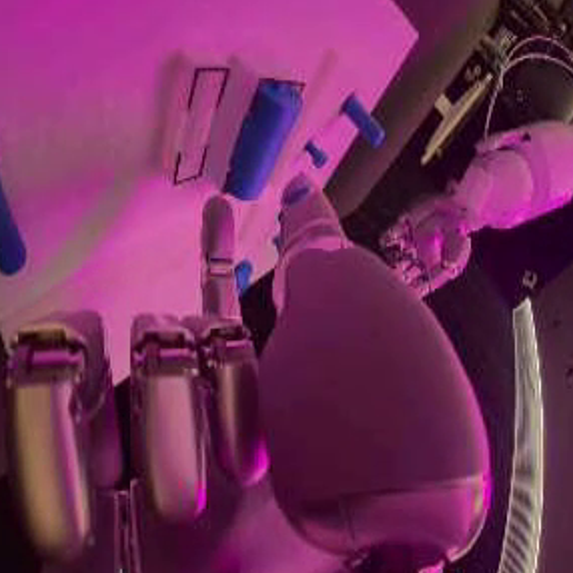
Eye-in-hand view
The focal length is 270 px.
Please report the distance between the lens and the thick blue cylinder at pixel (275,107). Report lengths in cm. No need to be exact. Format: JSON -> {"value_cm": 12}
